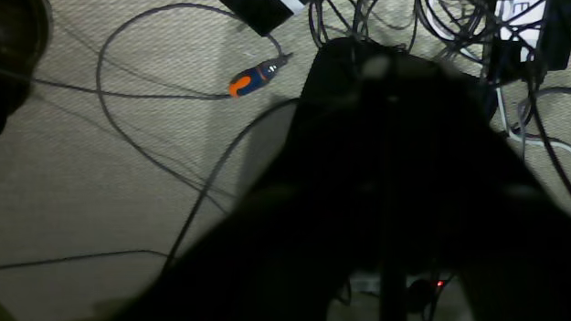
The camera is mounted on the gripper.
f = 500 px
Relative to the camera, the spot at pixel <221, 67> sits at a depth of 76.3 cm.
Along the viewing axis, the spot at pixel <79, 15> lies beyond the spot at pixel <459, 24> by 15.2 cm.
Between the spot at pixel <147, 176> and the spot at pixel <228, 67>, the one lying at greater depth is the spot at pixel <147, 176>.
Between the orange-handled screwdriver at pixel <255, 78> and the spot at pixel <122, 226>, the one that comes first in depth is the orange-handled screwdriver at pixel <255, 78>.
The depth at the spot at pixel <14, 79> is 81.9 cm.
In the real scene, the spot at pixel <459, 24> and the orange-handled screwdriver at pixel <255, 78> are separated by 30.6 cm, point to point.
